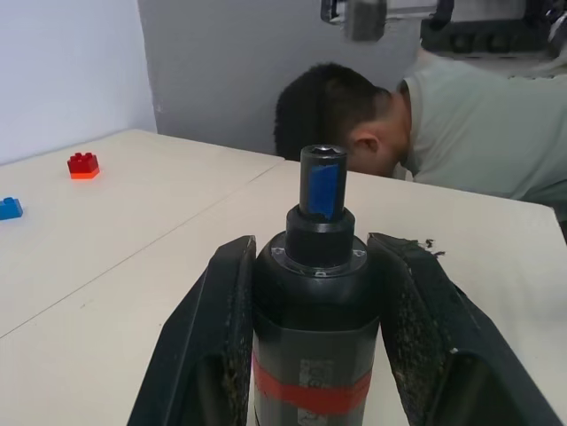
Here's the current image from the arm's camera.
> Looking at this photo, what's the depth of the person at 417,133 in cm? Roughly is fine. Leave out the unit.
59
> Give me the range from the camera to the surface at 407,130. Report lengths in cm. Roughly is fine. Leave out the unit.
60
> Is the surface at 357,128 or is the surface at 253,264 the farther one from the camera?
surface at 357,128
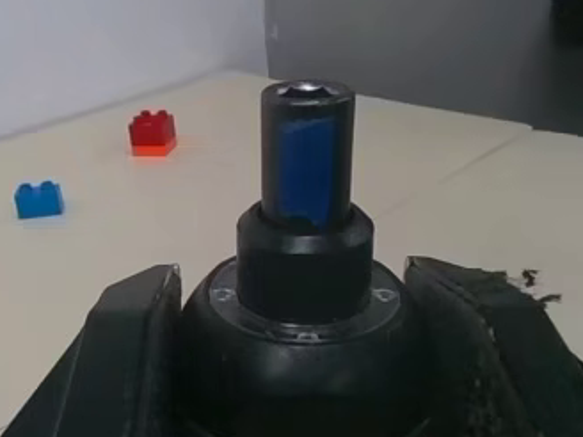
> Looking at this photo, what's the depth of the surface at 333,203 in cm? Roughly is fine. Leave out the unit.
8
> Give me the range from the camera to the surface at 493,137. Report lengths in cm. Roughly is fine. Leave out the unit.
56
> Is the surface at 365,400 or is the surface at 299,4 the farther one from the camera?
surface at 299,4
